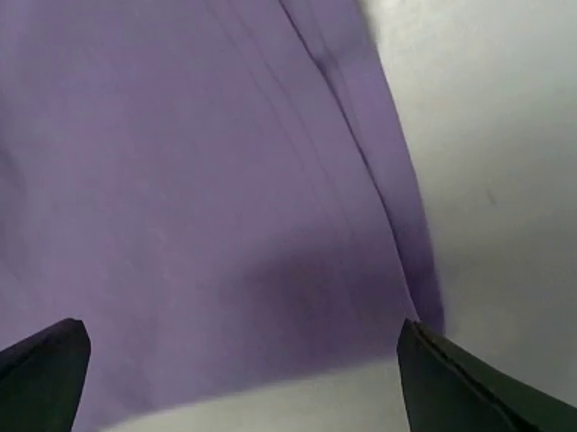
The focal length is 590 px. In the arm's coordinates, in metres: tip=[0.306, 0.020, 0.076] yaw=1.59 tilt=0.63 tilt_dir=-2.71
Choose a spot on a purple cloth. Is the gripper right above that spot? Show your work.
Purple cloth: pixel (112, 115)
Spot straight below the gripper: (303, 259)
Error right in the image ≈ -0.073 m
Error up in the image ≈ 0.048 m
Image right, in the arm's axes = (cos(yaw), sin(yaw)) = (cos(1.59), sin(1.59)) = (-0.019, 1.000)
Image up, in the arm's axes = (-sin(yaw), cos(yaw)) = (-1.000, -0.019)
Move = error right * image right + error up * image up = -0.073 * (-0.019, 1.000) + 0.048 * (-1.000, -0.019) = (-0.047, -0.074) m
Target = tip + move = (0.306, 0.020) + (-0.047, -0.074) = (0.259, -0.054) m
Length of the move = sqrt((-0.047)^2 + (-0.074)^2) = 0.088 m
Lined up (within 0.02 m)? 0.088 >= 0.02, so no
